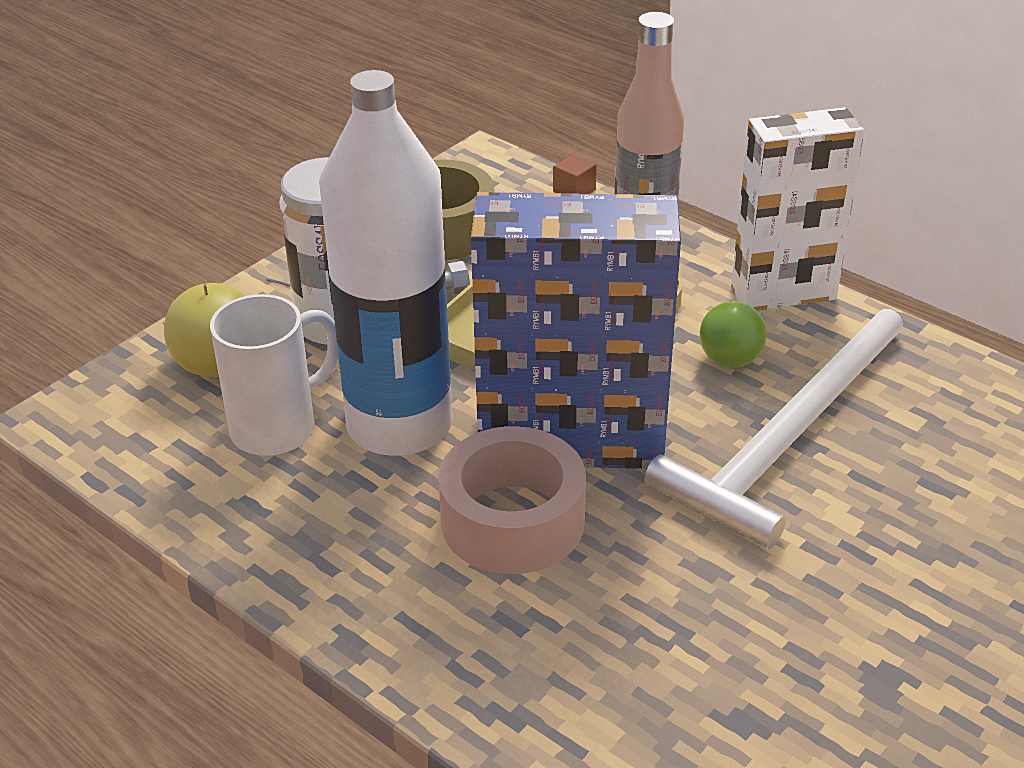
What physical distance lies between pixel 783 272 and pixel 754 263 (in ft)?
0.10

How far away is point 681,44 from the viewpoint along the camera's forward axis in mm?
2937

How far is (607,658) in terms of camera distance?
1.00 m

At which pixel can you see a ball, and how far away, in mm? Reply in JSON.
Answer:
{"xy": [732, 334], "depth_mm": 1210}

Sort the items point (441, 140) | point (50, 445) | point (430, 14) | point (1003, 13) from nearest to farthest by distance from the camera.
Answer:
1. point (50, 445)
2. point (1003, 13)
3. point (441, 140)
4. point (430, 14)

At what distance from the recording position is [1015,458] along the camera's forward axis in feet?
3.79

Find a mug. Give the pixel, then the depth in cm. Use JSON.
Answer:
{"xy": [268, 371], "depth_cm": 111.5}

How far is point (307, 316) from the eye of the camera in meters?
1.15

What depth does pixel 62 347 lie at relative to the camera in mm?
2785

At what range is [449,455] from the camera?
1096 millimetres

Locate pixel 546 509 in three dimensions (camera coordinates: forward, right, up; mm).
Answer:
(1050, 25, -91)

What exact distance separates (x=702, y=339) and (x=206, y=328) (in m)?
0.41

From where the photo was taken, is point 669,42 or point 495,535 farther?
point 669,42

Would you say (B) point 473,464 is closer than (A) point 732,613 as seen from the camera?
No

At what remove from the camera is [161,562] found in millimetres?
1088

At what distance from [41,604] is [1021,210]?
181.5 centimetres

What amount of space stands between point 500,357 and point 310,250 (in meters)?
0.22

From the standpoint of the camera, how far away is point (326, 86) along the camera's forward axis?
357.3cm

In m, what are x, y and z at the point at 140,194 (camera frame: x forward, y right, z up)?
(3.202, -0.820, 0.418)
